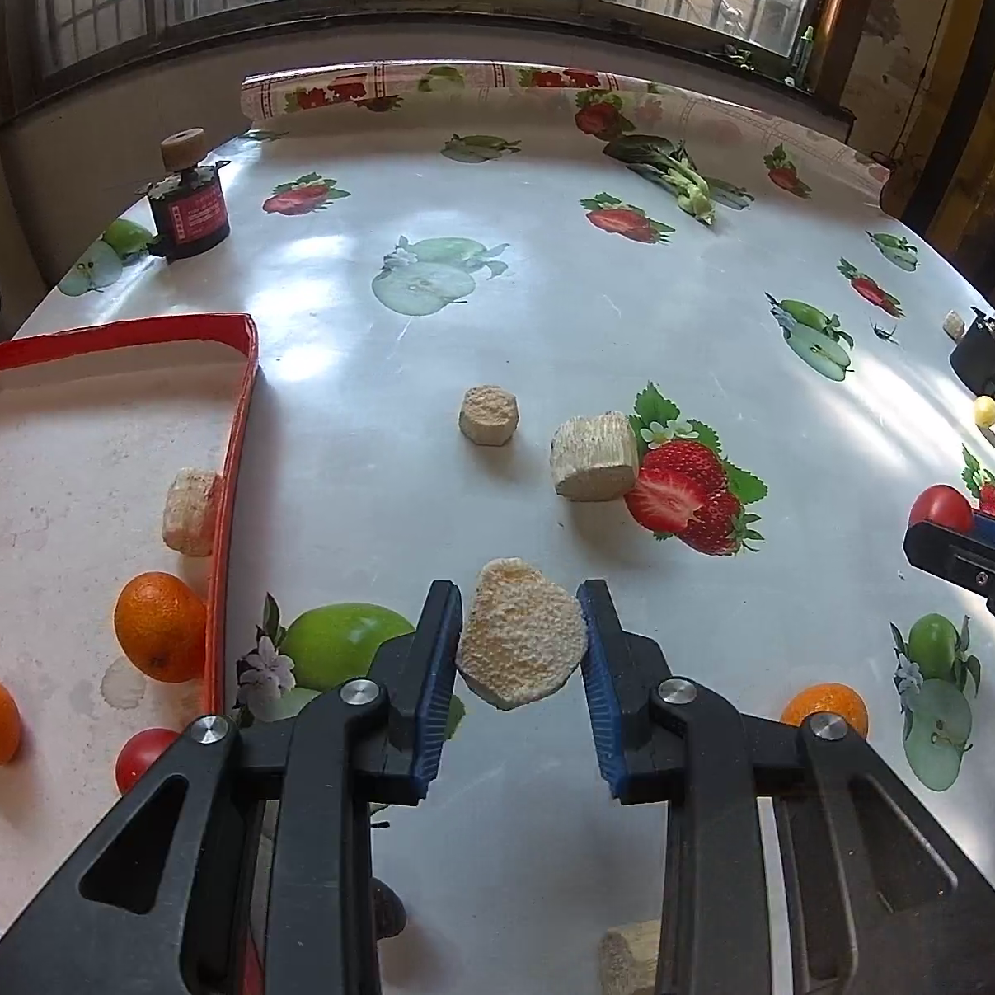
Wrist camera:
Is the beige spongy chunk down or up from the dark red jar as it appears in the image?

down

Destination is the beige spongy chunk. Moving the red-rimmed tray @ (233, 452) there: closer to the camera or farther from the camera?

closer

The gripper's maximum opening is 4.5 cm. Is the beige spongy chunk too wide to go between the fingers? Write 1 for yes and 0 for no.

0

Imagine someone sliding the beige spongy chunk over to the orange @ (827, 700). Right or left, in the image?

right

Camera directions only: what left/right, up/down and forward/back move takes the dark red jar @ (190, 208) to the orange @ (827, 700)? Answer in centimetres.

33.9 right, 26.3 down, 13.2 back

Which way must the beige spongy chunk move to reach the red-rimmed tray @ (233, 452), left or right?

left

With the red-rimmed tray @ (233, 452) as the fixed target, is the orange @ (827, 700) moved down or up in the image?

up

